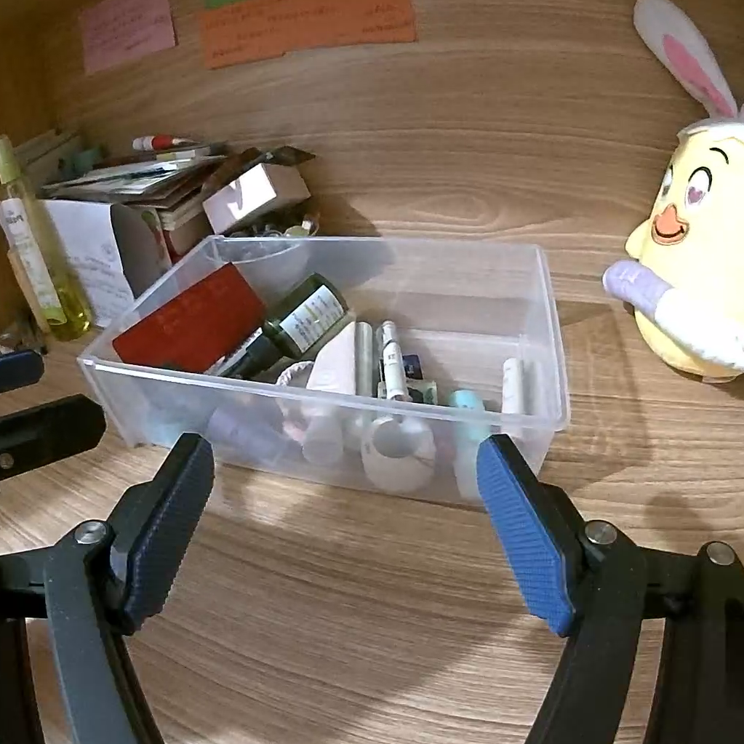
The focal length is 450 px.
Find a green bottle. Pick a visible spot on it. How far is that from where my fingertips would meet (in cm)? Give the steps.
Where the fingertips would meet: pixel (345, 453), depth ≈ 12.9 cm
Green bottle: pixel (312, 310), depth ≈ 30.3 cm
Forward = object depth − fingertip depth = 30.3 − 12.9 = 17.4 cm
Right of the fingertips ≈ -2.1 cm
Down from the fingertips ≈ -4.9 cm
Distance = √(forward² + right² + down²) = √(17.4² + (-2.1)² + (-4.9)²) = 18.2 cm
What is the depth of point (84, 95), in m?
0.433
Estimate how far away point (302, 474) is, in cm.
23.9
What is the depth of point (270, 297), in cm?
36.9
